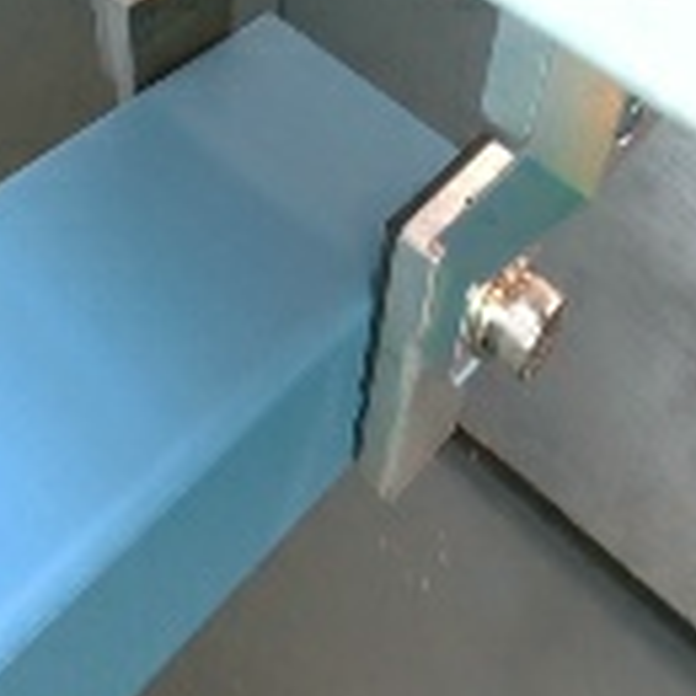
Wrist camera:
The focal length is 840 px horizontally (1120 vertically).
### Guess how far the block at (x=66, y=441) is from the lens. Give it in centimeters.
Roughly 10.3cm

### am i right that the surface at (x=596, y=554) is further from camera than the surface at (x=313, y=425)
Yes

### Please verify whether the lens is less than 21cm from the surface at (x=275, y=532).
Yes

### Need the farther of the surface at (x=522, y=500) and the surface at (x=281, y=147) from the camera.
The surface at (x=522, y=500)

